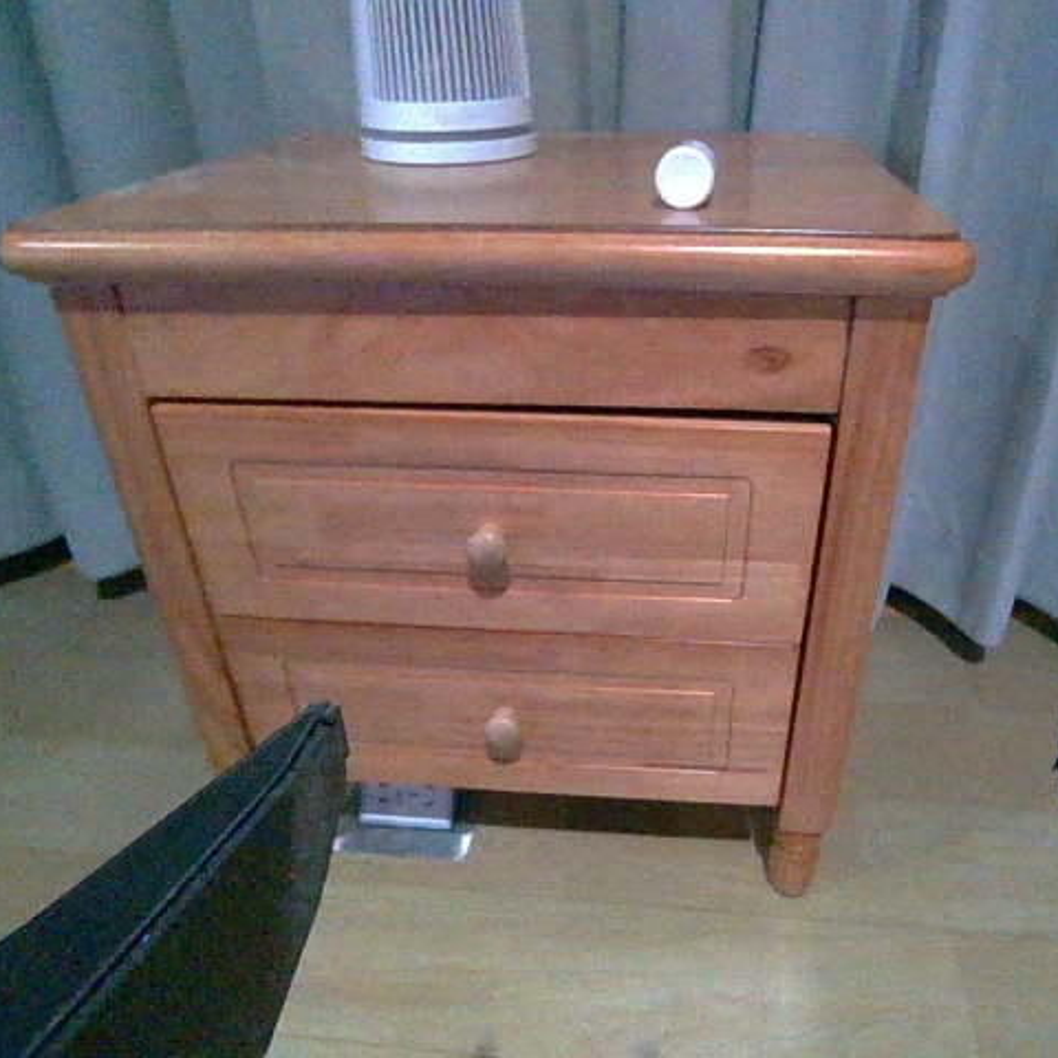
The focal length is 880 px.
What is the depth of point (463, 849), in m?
0.735
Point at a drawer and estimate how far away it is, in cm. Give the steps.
Location: (490, 527)
Edge pixels: (182, 509), (814, 534)
Span in the image = √((814 − 182)² + (534 − 509)²) = 632 px
Actual span ≈ 38.0 cm
Depth = focal length × actual span / span in the image = 880 × 38.0 / 632 = 52.9 cm
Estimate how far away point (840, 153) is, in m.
0.657
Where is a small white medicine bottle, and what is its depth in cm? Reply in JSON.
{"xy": [686, 175], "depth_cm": 46.2}
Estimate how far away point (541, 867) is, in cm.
72.2
